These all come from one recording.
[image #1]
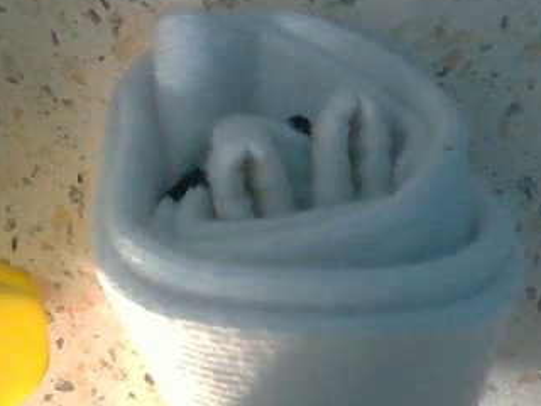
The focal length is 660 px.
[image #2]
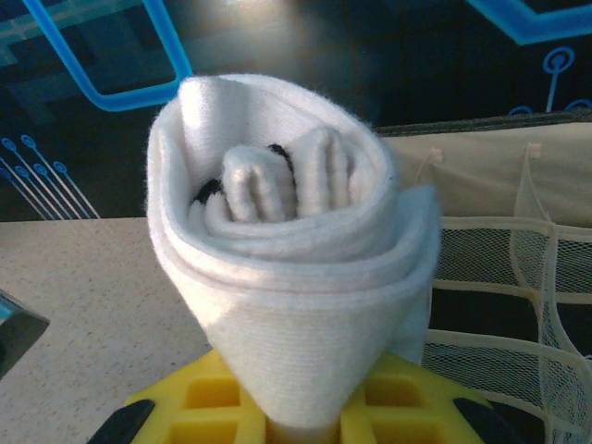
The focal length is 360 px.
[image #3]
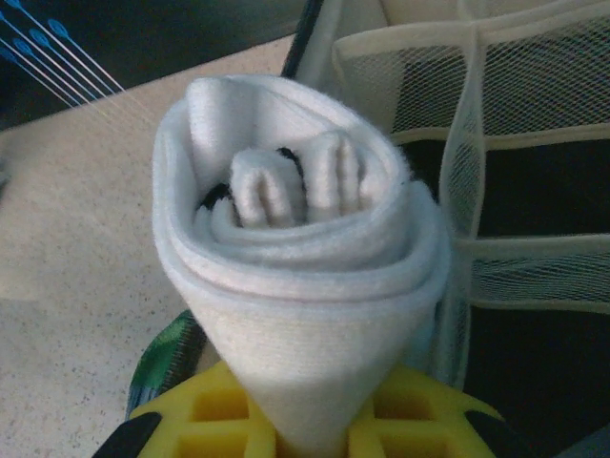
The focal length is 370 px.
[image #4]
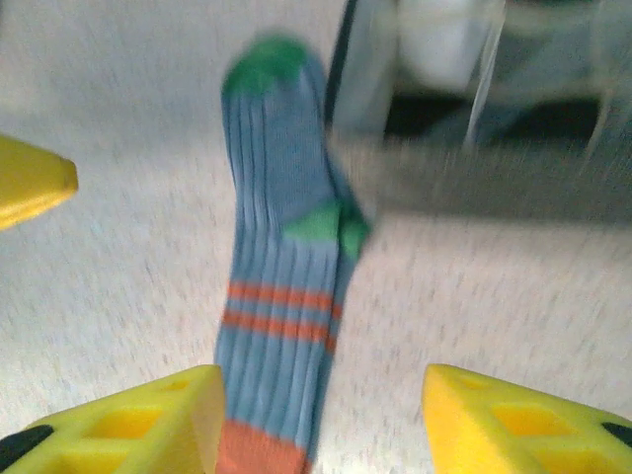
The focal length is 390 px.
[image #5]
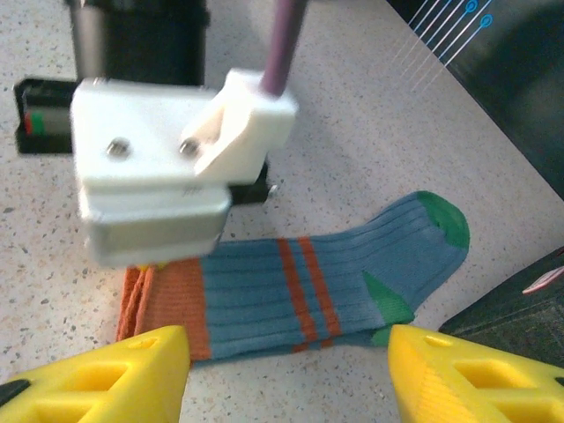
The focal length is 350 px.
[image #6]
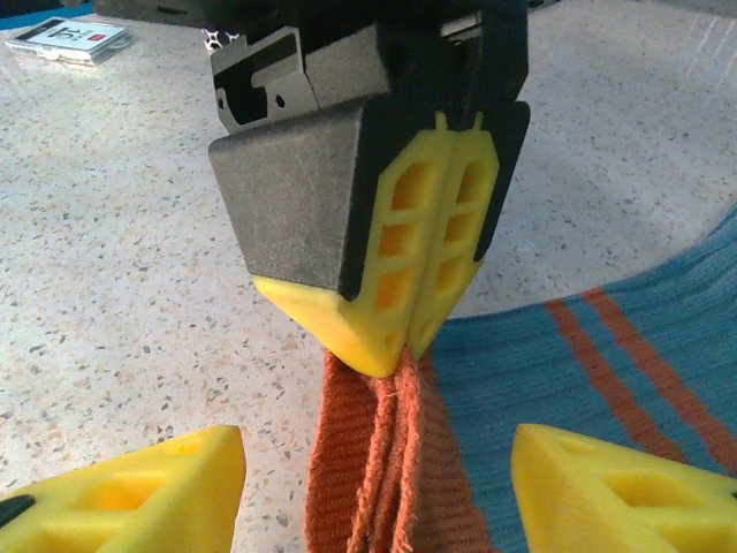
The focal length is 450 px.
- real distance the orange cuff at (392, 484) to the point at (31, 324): 18.0 cm
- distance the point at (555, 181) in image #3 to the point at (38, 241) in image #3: 43.9 cm
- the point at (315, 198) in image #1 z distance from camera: 9.2 cm
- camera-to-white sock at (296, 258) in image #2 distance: 5.2 cm
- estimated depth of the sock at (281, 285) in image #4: 25.5 cm
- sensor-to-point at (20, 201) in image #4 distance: 13.8 cm
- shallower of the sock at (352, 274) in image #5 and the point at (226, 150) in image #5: The point at (226, 150) in image #5
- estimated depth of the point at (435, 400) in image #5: 6.6 cm
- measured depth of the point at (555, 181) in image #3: 17.2 cm
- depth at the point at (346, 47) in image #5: 48.8 cm
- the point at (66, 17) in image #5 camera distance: 30.1 cm
